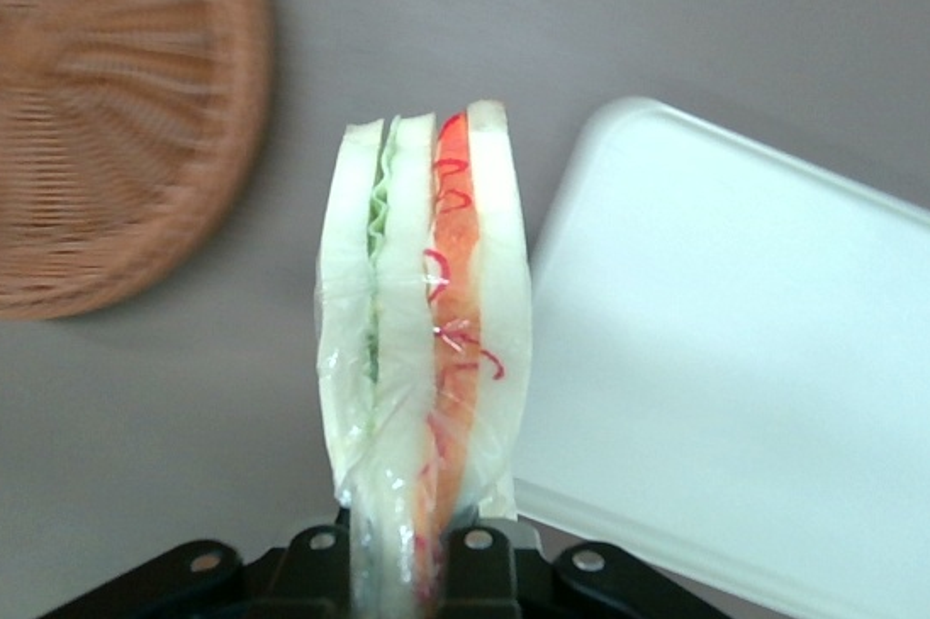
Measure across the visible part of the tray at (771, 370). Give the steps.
Real size: about 27.2 cm
Edge pixels: (718, 587), (869, 190)
Apparent size = sqrt((869 - 718)^2 + (587 - 190)^2) = 425 px
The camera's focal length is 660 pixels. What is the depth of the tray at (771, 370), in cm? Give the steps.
Distance = focal length * real size / apparent size = 660 * 27.2 / 425 = 42.2 cm
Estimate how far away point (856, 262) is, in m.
0.395
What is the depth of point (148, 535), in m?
0.443
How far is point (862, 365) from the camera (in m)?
0.406
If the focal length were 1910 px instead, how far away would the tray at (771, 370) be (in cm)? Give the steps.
Distance = focal length * real size / apparent size = 1910 * 27.2 / 425 = 122.2 cm
